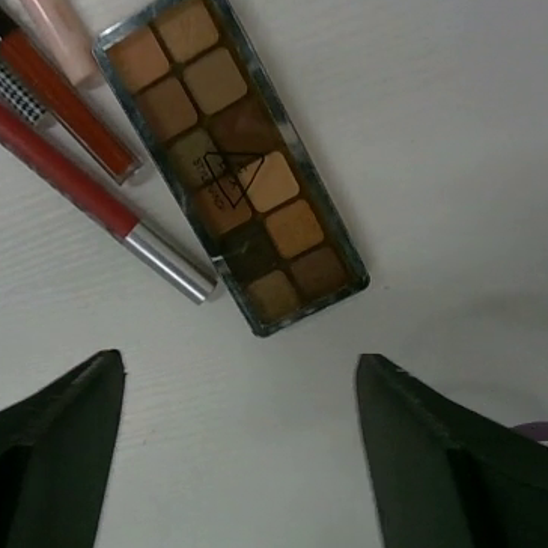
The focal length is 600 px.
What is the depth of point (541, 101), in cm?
21.5
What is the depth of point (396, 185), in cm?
22.6
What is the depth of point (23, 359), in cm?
25.5
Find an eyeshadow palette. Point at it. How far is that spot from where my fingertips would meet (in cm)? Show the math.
Where the fingertips would meet: at (237, 365), depth ≈ 14.9 cm
Eyeshadow palette: at (179, 65), depth ≈ 21.2 cm
Ahead = object depth − fingertip depth = 21.2 − 14.9 = 6.3 cm
Right of the fingertips ≈ -2.1 cm
Down from the fingertips ≈ -9.8 cm
Straight-line distance = √(ahead² + right² + down²) = √(6.3² + (-2.1)² + (-9.8)²) = 11.8 cm
